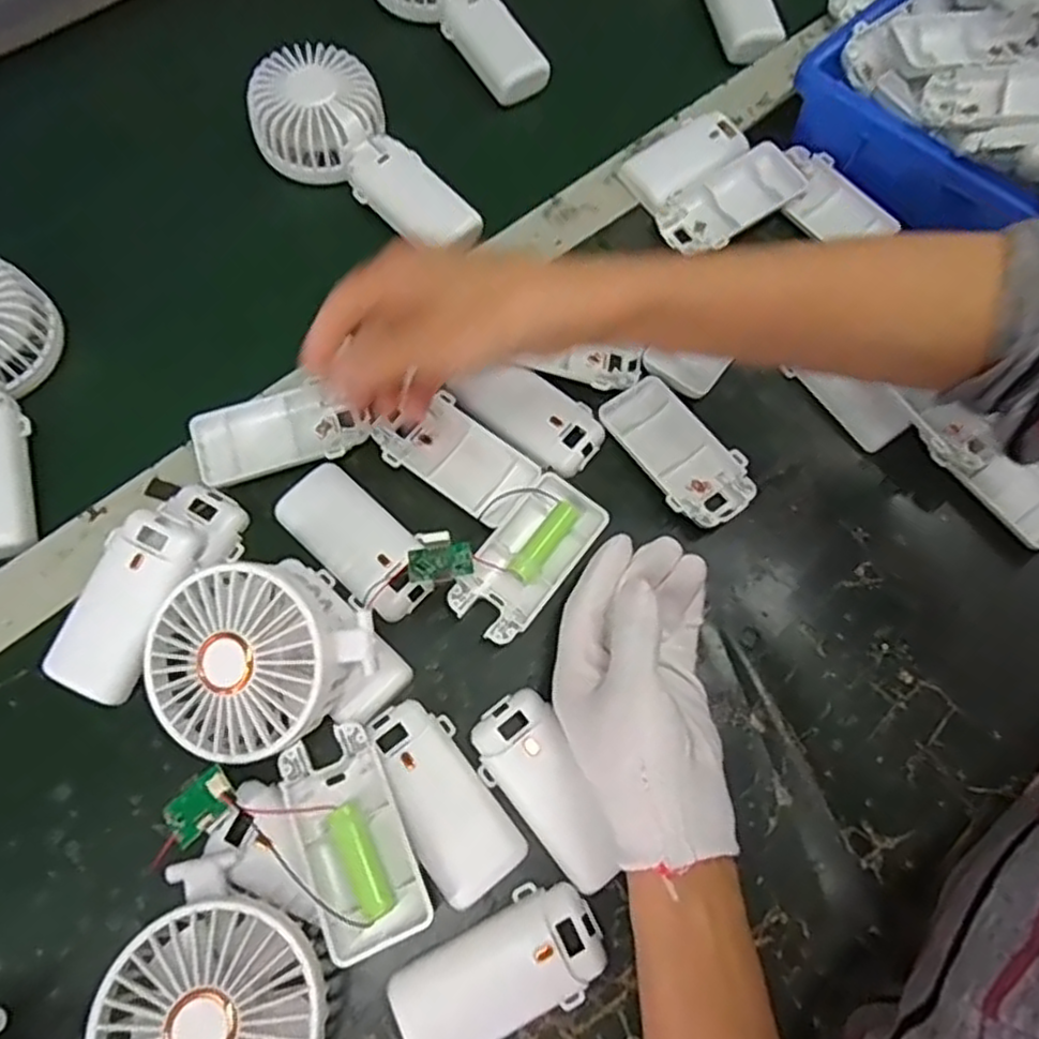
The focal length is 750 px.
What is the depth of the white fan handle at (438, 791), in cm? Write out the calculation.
Endpoints: (383, 711), (495, 885)
Actual span ~ 9.8 cm
Span in the image = sqrt((495 - 383)**2 + (885 - 711)**2) = 207 px
Distance from the camera = focal length * actual span / span in the image = 750 * 9.8 / 207 = 35.5 cm
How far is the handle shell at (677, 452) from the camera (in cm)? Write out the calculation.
Endpoints: (630, 387), (736, 516)
Actual span ~ 9.5 cm
Span in the image = sqrt((736 - 630)**2 + (516 - 387)**2) = 167 px
Distance from the camera = focal length * actual span / span in the image = 750 * 9.5 / 167 = 42.7 cm
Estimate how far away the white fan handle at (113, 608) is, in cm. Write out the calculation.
Endpoints: (168, 517), (78, 695)
Actual span ~ 9.9 cm
Span in the image = sqrt((168 - 78)**2 + (695 - 517)**2) = 199 px
Distance from the camera = focal length * actual span / span in the image = 750 * 9.9 / 199 = 37.3 cm
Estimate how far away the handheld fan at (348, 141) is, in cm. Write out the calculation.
Endpoints: (283, 46), (436, 244)
Actual span ~ 16.6 cm
Span in the image = sqrt((436 - 283)**2 + (244 - 46)**2) = 250 px
Distance from the camera = focal length * actual span / span in the image = 750 * 16.6 / 250 = 49.8 cm
